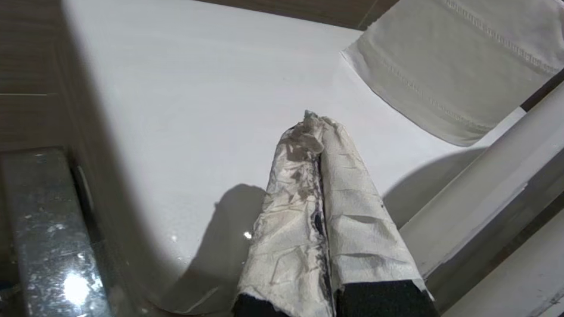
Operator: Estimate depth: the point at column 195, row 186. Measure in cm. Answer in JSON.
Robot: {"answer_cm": 15.8}
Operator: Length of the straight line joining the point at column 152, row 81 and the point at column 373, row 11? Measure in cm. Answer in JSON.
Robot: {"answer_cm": 36.7}
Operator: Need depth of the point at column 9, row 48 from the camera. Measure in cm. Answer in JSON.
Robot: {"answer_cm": 29.3}
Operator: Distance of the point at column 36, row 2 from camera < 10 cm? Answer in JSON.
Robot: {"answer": false}
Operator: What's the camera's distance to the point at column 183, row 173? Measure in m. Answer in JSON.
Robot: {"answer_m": 0.159}
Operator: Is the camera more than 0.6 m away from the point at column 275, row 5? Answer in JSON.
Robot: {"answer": false}
